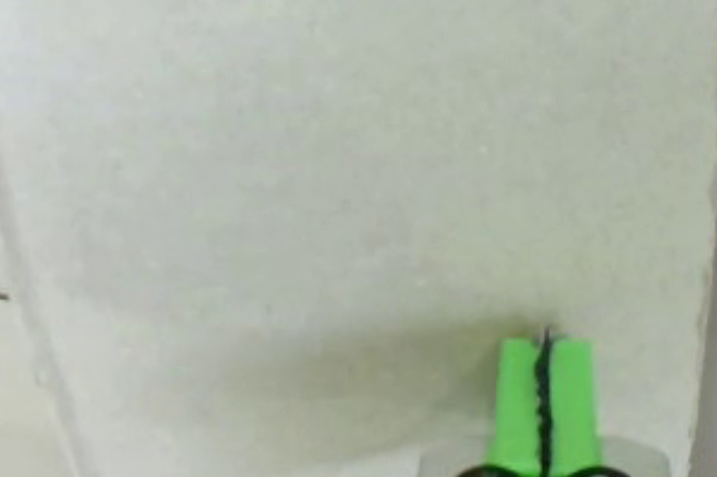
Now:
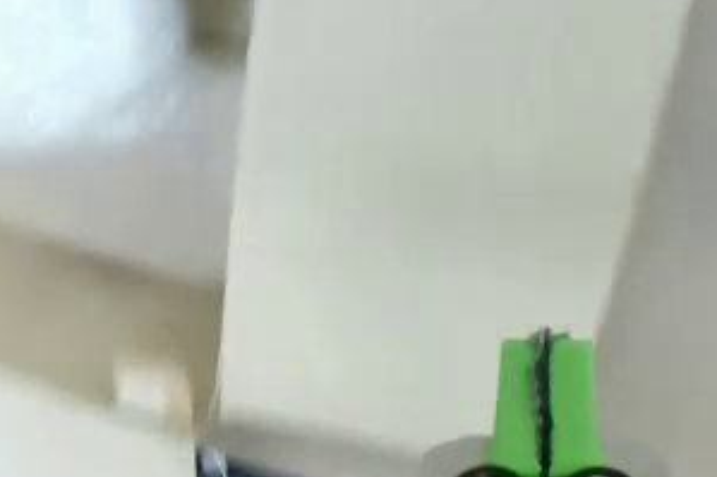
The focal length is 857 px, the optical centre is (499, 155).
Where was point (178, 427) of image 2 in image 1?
out of view
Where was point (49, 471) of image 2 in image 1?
out of view
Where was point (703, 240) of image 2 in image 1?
out of view
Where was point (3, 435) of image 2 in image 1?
out of view
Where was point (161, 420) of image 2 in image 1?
out of view
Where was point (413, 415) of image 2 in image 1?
out of view
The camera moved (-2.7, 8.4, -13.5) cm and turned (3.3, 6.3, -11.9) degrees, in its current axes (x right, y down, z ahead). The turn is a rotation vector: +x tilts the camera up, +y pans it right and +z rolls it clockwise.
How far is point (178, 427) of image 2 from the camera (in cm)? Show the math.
In image 1: out of view, so can't triangulate
Depth by eye ~ 30.0 cm
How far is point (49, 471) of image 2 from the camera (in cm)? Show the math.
In image 1: out of view, so can't triangulate
Depth by eye ~ 32.1 cm
